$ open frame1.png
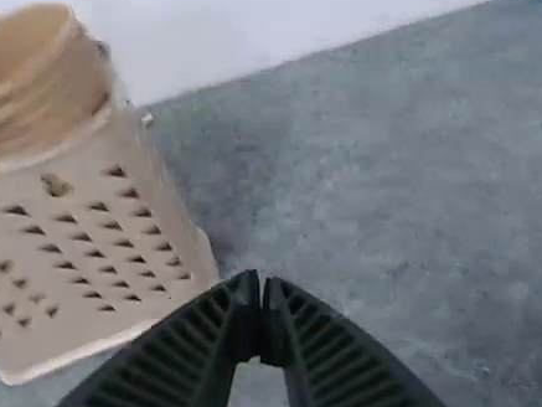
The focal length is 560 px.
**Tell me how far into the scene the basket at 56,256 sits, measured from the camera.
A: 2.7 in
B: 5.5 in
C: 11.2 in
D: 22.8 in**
C

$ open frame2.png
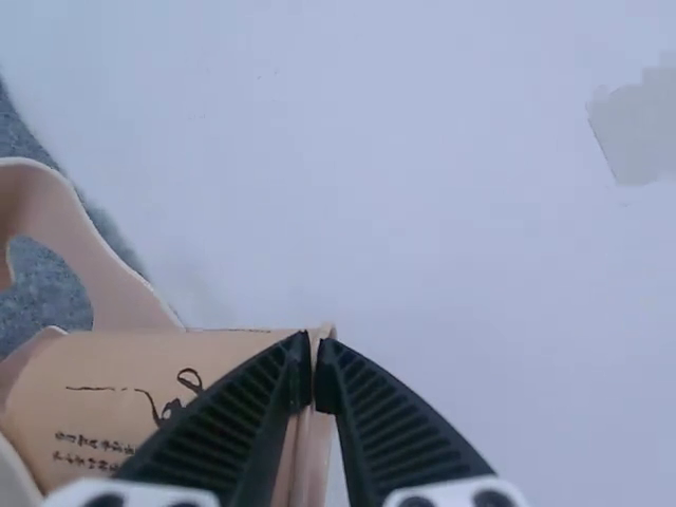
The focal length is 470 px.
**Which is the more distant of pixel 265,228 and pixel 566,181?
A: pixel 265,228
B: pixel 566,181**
A

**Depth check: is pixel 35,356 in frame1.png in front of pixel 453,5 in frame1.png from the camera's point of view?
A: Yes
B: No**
A

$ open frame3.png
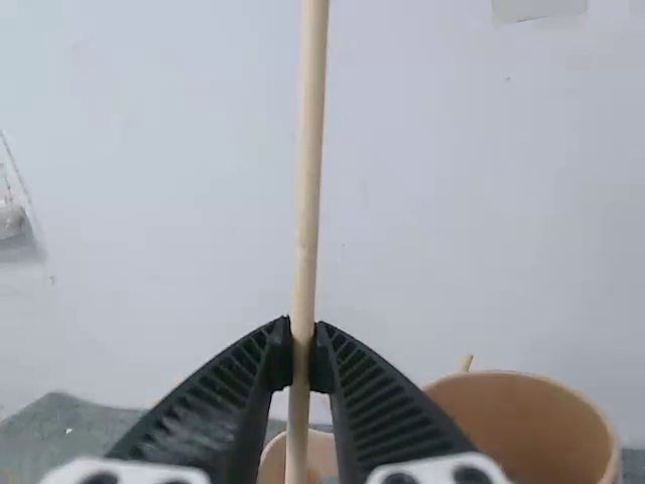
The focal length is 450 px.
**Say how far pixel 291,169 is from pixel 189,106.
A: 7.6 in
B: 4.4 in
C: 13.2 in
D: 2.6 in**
B

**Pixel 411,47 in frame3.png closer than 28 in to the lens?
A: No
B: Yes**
B

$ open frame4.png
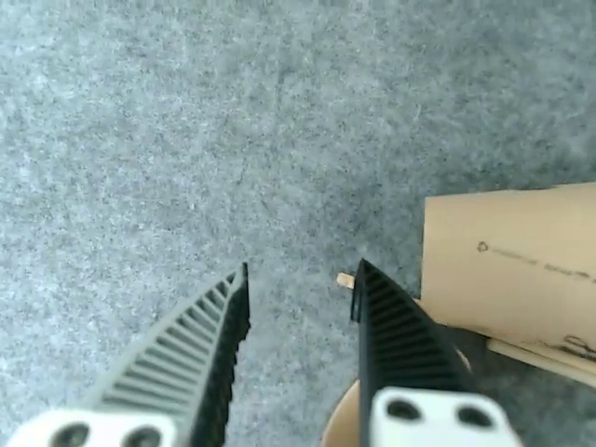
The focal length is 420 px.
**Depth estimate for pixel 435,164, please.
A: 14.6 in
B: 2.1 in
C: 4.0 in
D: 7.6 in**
D

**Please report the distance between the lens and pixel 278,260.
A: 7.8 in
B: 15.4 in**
A

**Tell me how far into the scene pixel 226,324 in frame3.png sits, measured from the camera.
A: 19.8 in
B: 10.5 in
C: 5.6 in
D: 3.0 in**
A

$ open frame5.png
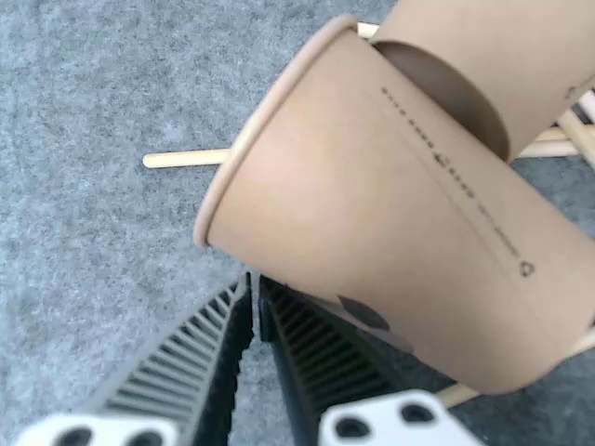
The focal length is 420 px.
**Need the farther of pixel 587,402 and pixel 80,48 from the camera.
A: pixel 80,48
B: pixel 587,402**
A

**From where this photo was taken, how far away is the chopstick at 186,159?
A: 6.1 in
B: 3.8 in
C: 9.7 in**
A

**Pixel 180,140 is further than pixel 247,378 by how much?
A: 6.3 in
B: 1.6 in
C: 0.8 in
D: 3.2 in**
C

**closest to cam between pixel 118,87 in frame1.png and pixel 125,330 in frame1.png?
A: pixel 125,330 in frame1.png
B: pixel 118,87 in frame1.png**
B

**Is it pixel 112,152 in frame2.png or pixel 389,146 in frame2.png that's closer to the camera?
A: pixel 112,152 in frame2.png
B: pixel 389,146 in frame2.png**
B

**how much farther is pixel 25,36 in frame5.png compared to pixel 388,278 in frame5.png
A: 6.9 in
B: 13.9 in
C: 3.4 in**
C

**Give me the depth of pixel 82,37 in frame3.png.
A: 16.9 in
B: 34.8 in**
A

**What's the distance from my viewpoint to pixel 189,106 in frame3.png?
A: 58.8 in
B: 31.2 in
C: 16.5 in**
C

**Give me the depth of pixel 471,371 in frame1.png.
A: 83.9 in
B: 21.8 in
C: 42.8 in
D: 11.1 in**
D

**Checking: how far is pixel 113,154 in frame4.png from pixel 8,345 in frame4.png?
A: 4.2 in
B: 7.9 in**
A

